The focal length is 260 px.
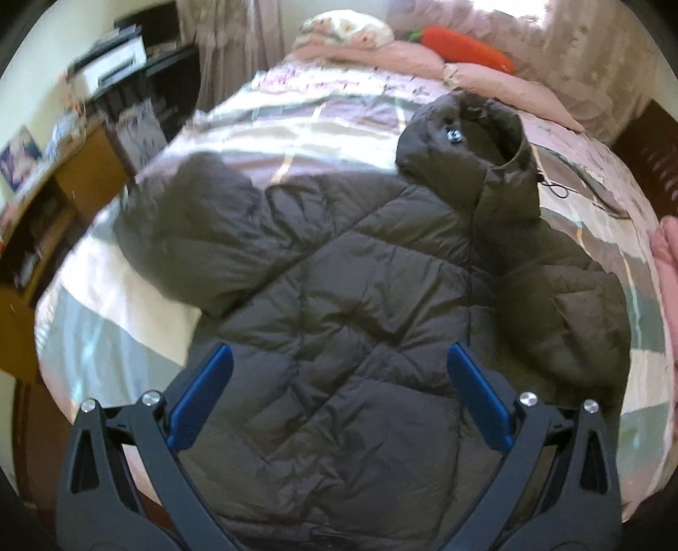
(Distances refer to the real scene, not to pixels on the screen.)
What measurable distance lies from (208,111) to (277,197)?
1563mm

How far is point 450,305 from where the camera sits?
306 mm

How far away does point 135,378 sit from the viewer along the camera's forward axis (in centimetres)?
25.0

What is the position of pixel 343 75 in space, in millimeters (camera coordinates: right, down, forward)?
(15, -730, 776)

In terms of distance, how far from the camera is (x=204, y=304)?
0.280m

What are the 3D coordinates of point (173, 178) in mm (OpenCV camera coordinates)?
(-255, -142, 325)

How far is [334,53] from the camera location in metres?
0.857

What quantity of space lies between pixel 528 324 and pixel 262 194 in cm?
40.8

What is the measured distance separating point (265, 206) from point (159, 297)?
0.689 feet

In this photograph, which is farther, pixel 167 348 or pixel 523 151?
pixel 523 151

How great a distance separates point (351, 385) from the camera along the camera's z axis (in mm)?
250

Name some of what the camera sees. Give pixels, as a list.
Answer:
- bed (106, 339)

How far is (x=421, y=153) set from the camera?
39.1 cm

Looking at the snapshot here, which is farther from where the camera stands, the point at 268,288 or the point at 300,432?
the point at 268,288

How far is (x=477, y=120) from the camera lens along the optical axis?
0.474m

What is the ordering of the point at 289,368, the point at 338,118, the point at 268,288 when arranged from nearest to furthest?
the point at 289,368 → the point at 268,288 → the point at 338,118

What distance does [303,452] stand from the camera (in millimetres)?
209

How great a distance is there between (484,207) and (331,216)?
0.760 feet
